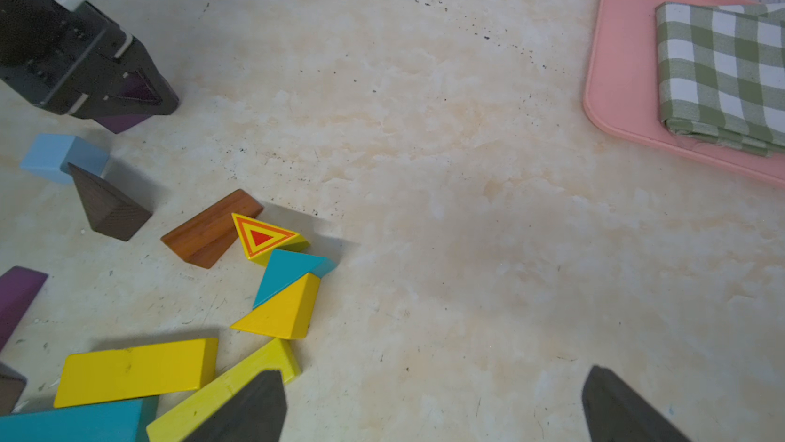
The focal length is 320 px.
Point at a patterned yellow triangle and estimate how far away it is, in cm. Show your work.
Position in the image: (263, 236)
Edge pixels: (259, 264), (272, 225)
Size in pixels = sqrt((272 - 259)**2 + (264 - 225)**2) = 41 px
Real size ~ 2.8 cm
Distance from the camera = focal length * real size / size in pixels = 320 * 2.8 / 41 = 21.9 cm
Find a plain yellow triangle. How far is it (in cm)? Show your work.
Position in the image: (281, 318)
Edge pixels: (272, 297), (299, 338)
Size in pixels = sqrt((299 - 272)**2 + (338 - 297)**2) = 49 px
Real size ~ 3.2 cm
Distance from the camera = focal length * real size / size in pixels = 320 * 3.2 / 49 = 20.9 cm
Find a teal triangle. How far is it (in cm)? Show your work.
Position in the image: (291, 265)
Edge pixels: (277, 248), (292, 283)
Size in pixels = sqrt((292 - 277)**2 + (283 - 248)**2) = 38 px
Real size ~ 2.6 cm
Distance from the camera = focal length * real size / size in pixels = 320 * 2.6 / 38 = 21.9 cm
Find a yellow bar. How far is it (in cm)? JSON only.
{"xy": [166, 367], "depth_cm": 21.1}
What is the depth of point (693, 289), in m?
0.253
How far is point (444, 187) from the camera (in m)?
0.277
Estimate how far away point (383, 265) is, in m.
0.251
